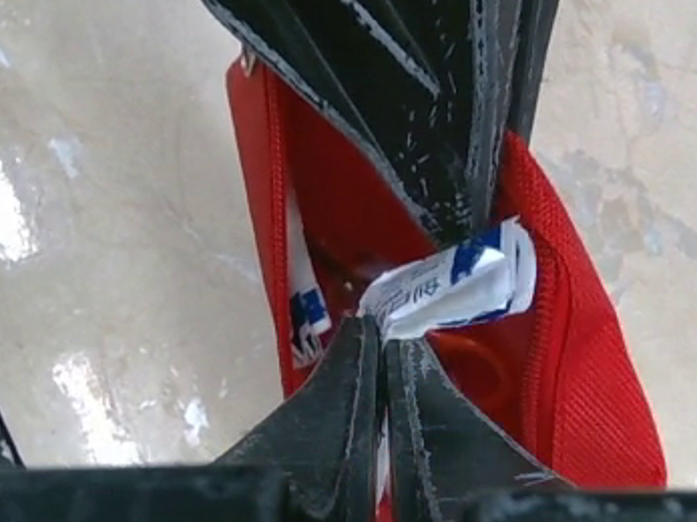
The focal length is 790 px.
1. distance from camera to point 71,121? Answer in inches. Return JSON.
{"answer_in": 14.1}
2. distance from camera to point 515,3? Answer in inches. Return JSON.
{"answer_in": 5.0}
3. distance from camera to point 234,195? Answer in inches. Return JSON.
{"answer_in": 14.4}
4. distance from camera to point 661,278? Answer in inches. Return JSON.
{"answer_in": 15.4}
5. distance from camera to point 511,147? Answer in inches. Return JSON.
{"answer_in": 5.8}
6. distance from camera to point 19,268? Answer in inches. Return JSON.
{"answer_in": 13.8}
